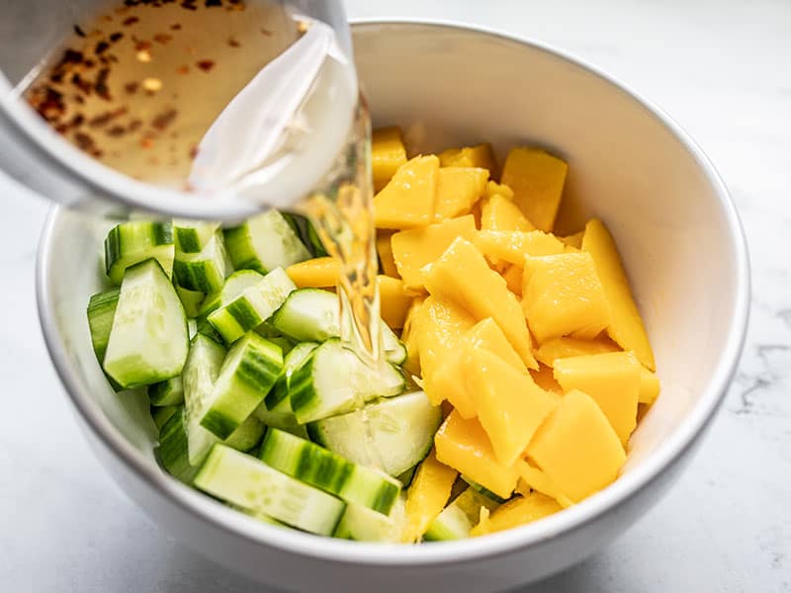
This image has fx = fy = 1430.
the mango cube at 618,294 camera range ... 41.3 cm.
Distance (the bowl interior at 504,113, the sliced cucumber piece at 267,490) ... 15.5 cm.
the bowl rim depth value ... 31.4 cm.
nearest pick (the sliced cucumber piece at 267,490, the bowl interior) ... The sliced cucumber piece.
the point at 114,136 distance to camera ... 32.1 cm.
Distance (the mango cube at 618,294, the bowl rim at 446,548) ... 12.5 cm.
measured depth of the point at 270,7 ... 35.2 cm.
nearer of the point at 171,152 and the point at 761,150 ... The point at 171,152.
